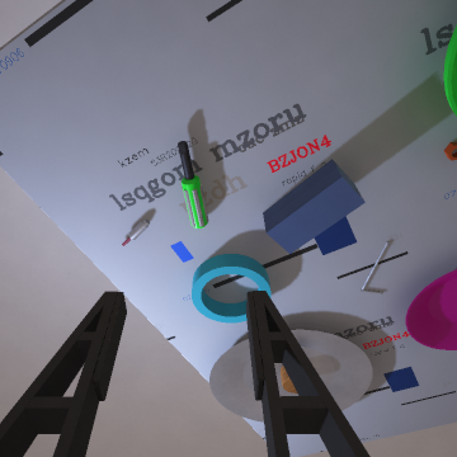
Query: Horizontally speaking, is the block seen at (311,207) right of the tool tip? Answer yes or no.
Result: Yes.
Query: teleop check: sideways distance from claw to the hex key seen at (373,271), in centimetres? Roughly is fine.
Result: 21 cm right.
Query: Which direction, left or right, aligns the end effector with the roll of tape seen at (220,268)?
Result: Right.
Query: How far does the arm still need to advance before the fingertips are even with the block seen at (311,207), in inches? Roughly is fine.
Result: About 9 in.
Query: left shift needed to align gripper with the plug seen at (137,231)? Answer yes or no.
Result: Yes.
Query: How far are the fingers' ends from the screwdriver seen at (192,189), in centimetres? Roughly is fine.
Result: About 26 cm.
